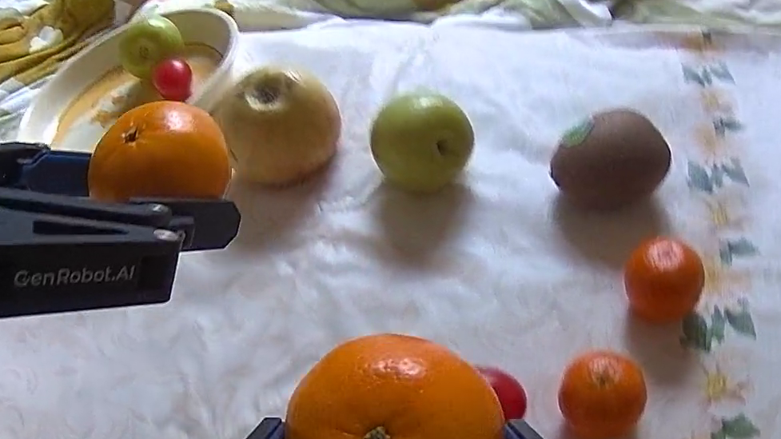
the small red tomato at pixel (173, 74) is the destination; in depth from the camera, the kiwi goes farther
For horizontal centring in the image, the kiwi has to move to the left.
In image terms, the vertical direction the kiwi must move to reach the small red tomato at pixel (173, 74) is up.
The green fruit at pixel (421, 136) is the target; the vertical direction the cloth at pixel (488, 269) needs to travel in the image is up.
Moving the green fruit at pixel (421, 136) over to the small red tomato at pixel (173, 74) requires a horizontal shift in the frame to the left.
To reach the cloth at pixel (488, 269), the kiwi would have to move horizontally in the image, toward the left.
